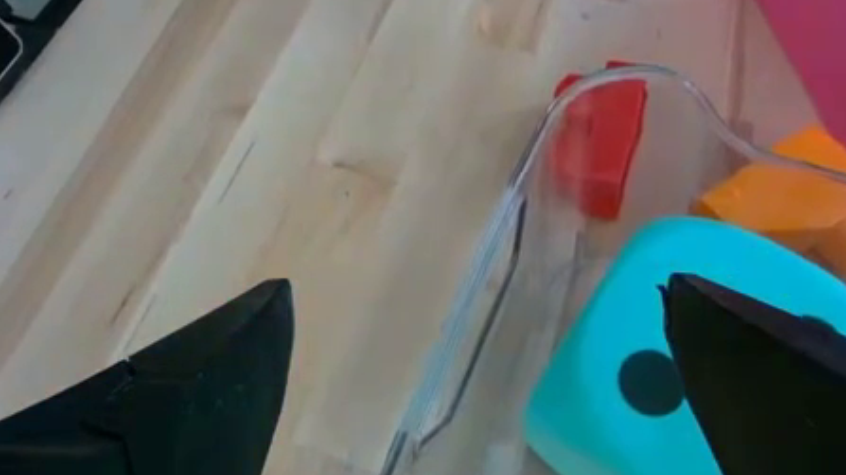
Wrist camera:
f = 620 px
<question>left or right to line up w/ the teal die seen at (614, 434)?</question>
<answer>right</answer>
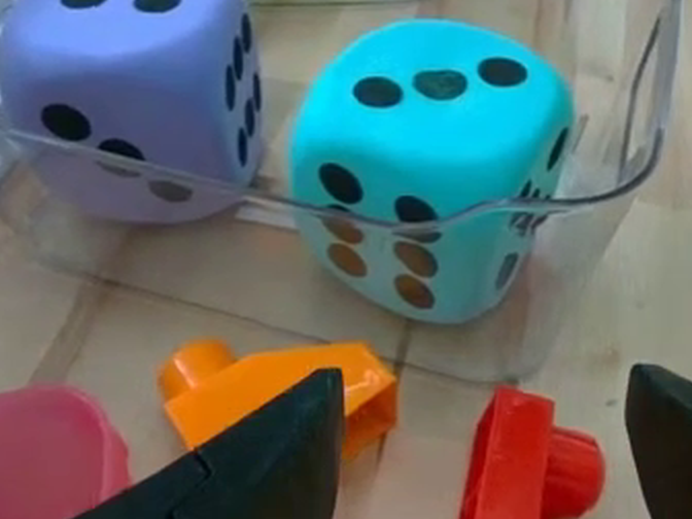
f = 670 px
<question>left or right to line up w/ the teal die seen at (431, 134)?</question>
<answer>left</answer>
